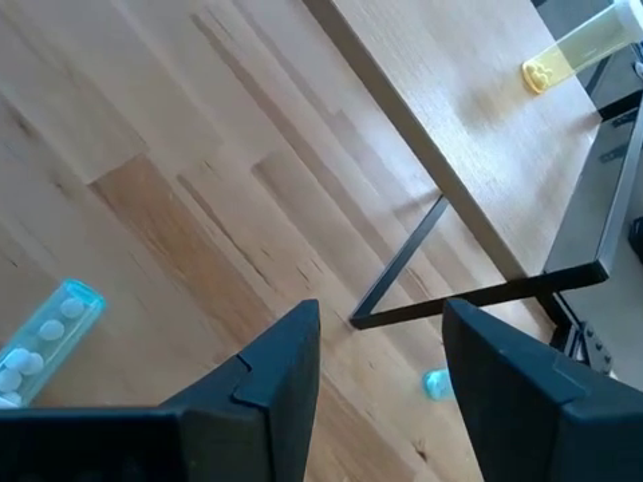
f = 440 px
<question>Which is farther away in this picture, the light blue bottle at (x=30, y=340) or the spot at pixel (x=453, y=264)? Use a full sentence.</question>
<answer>Between the spot at pixel (x=453, y=264) and the light blue bottle at (x=30, y=340), the one that lies farther from the camera is the spot at pixel (x=453, y=264).</answer>
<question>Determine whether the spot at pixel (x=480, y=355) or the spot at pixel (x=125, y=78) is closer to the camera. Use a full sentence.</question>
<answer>Between the spot at pixel (x=480, y=355) and the spot at pixel (x=125, y=78), the lens is nearest to the spot at pixel (x=480, y=355).</answer>
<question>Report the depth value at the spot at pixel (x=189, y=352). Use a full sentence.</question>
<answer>From where the picture was taken, the spot at pixel (x=189, y=352) is about 25.1 centimetres away.</answer>
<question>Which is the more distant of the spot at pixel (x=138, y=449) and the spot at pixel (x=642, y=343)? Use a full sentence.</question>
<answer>Between the spot at pixel (x=138, y=449) and the spot at pixel (x=642, y=343), the more distant from the lens is the spot at pixel (x=642, y=343).</answer>
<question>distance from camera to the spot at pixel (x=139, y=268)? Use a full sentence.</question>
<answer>The z-distance from the camera to the spot at pixel (x=139, y=268) is 24.9 centimetres.</answer>
